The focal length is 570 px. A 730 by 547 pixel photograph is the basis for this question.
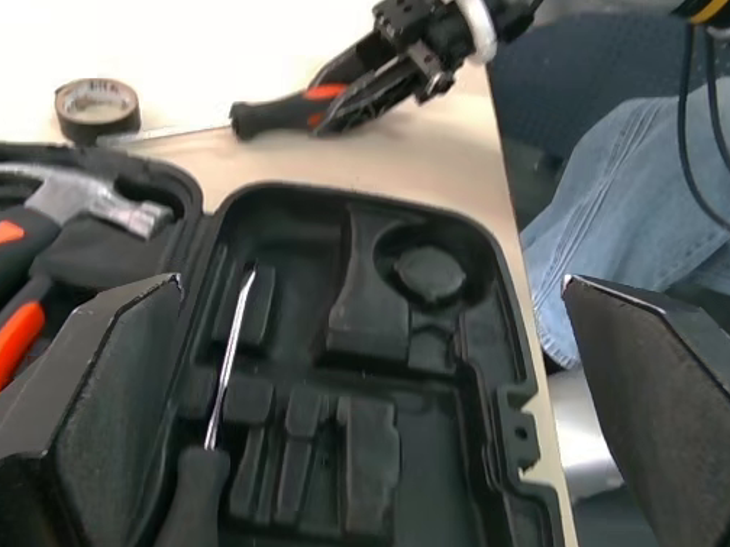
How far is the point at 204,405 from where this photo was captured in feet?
0.685

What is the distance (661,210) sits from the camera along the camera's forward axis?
2.625 feet

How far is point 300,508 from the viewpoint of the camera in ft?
0.637

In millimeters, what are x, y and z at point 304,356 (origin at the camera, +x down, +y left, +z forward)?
(35, 26, 244)

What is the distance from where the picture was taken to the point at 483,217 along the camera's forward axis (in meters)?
0.345

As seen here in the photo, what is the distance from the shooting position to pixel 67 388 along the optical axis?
63 millimetres

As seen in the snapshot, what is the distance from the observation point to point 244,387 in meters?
0.214

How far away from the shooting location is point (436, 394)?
0.812ft

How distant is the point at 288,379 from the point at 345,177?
0.151 meters

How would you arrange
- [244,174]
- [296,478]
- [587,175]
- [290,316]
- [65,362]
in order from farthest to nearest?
[587,175], [244,174], [290,316], [296,478], [65,362]

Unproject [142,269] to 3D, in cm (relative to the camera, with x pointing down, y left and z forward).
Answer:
(-0.2, 9.6, 24.3)

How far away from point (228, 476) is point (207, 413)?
0.025 metres

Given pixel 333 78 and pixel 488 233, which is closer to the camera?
pixel 488 233

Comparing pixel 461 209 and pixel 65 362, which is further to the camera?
pixel 461 209

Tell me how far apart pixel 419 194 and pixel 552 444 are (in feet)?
0.532

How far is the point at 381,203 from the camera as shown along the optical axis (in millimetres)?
293

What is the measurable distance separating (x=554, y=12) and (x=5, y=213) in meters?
0.329

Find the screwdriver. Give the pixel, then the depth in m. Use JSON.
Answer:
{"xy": [197, 498], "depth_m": 0.184}
